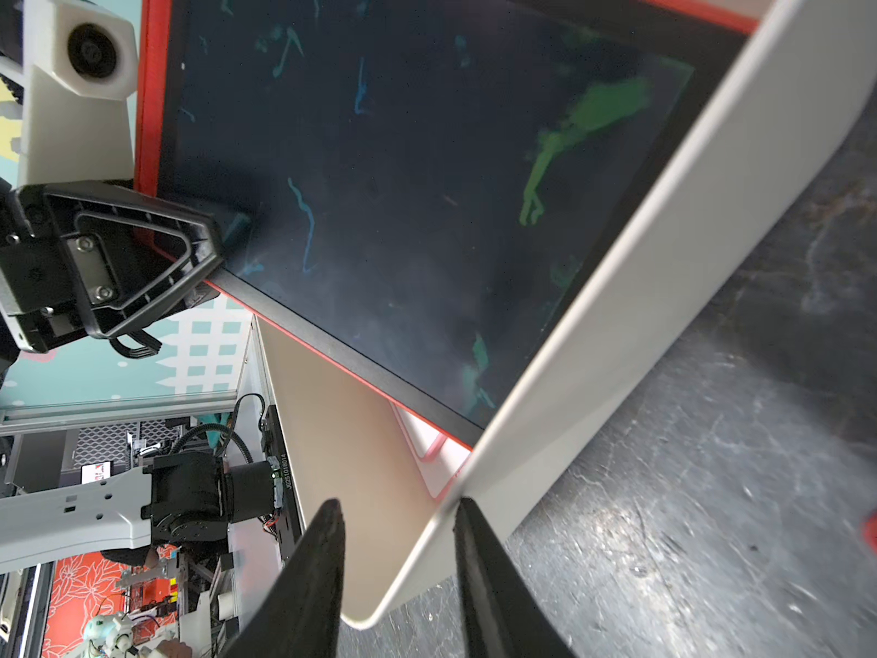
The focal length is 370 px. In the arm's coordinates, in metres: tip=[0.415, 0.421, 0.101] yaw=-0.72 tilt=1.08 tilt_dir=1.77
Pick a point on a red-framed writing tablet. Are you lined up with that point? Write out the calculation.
Red-framed writing tablet: pixel (396, 199)
Where the gripper would land, going straight down: (440, 518)
Offset right in the image ≈ -0.015 m
Offset up in the image ≈ 0.090 m
Image right, in the arm's axes = (cos(yaw), sin(yaw)) = (cos(-0.72), sin(-0.72)) = (0.752, -0.659)
Image up, in the arm's axes = (-sin(yaw), cos(yaw)) = (0.659, 0.752)
Move = offset right × image right + offset up × image up = -0.015 × (0.752, -0.659) + 0.090 × (0.659, 0.752) = (0.048, 0.078) m
New position = tip + move = (0.415, 0.421) + (0.048, 0.078) = (0.463, 0.499) m
Distance to move = √(0.048² + 0.078²) = 0.092 m
Lined up (within 0.02 m)? 0.092 ≥ 0.02, so no
